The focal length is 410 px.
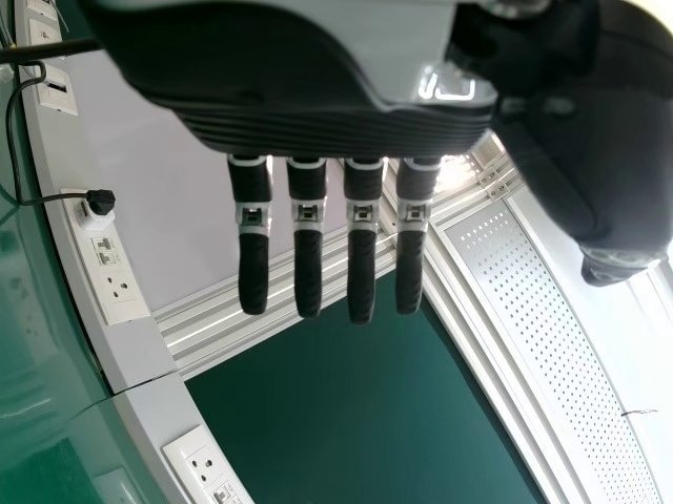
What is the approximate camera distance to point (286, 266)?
703 mm

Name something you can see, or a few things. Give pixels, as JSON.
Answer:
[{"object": "dark green panel", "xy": [358, 411]}, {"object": "perforated panel", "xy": [536, 299]}]
